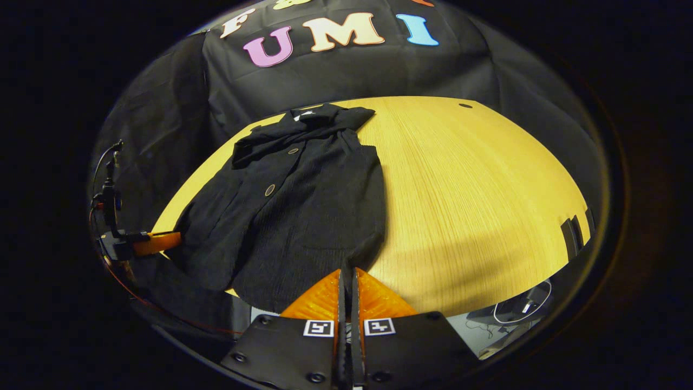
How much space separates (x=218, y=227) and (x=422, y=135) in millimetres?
402

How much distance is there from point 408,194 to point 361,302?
15.7cm

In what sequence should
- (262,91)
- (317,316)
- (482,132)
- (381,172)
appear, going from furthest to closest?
(262,91) → (482,132) → (381,172) → (317,316)

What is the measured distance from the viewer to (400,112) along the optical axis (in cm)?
40.6

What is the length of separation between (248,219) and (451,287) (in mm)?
232

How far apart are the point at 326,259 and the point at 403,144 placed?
0.833 ft

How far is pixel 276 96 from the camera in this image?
72.4 centimetres

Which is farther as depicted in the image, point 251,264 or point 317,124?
point 317,124

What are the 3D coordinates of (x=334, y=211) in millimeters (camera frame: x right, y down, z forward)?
(-10, -1, 196)

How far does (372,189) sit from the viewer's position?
0.209m

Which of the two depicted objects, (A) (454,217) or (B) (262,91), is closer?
(A) (454,217)

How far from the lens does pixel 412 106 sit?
43.4 cm

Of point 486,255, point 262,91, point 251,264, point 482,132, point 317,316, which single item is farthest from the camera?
point 262,91

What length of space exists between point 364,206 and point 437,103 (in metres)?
0.560

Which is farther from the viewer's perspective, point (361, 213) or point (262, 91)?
point (262, 91)

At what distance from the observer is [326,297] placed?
0.335 ft

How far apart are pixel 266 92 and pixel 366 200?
3.225 ft

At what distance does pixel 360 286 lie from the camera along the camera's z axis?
4.61 inches

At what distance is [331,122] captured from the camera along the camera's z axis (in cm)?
34.5

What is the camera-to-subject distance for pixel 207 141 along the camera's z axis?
33.88 inches

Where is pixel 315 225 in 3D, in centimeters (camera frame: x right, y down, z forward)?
(-3.0, 1.6, 18.9)

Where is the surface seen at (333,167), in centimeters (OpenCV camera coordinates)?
(-1.4, -7.4, 25.4)

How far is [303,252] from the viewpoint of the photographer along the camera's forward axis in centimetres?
16.9
